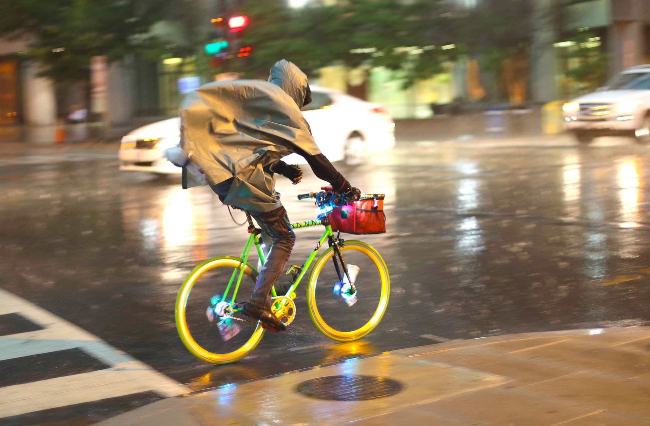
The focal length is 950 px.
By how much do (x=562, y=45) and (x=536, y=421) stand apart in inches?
1737

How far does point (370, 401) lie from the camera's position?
4863mm

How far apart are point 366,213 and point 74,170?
1732cm

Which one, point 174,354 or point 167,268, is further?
point 167,268

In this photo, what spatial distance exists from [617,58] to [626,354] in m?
41.3

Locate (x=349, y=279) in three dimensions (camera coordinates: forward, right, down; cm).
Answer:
(644, 17, 45)

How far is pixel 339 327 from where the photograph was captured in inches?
254

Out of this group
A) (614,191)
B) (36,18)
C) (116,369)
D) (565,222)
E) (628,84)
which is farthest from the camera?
(36,18)

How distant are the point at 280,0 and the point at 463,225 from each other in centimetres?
3146

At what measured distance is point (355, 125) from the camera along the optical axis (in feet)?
66.8

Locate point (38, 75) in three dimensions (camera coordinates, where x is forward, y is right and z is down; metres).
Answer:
(36.70, -11.24, -5.40)

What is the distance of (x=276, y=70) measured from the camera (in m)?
5.73

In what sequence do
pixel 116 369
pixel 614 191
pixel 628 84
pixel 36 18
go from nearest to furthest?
1. pixel 116 369
2. pixel 614 191
3. pixel 628 84
4. pixel 36 18

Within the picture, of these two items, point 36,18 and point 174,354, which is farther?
point 36,18

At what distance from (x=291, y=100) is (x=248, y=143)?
0.35m

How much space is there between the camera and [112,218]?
518 inches

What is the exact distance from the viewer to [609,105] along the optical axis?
75.6ft

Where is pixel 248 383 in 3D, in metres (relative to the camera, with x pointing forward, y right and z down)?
(5.36, -0.43, 0.96)

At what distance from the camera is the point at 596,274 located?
27.9 ft

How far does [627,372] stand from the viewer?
5.22m

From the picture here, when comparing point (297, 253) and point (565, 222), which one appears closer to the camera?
point (297, 253)

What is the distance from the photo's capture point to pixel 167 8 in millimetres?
38699

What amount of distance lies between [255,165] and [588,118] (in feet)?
63.5
